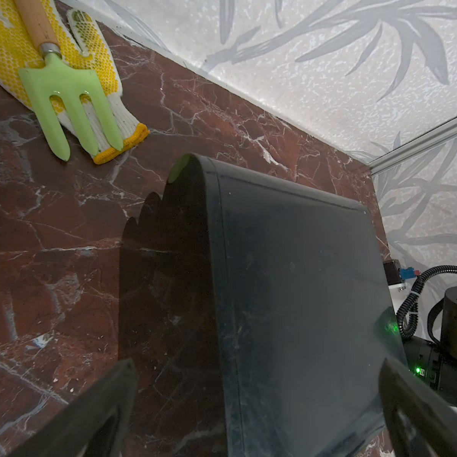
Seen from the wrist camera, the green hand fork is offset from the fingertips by 7.9 inches to the left.
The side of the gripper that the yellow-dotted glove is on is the left.
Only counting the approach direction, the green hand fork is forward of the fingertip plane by 9.4 inches.
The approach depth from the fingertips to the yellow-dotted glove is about 9.0 inches.
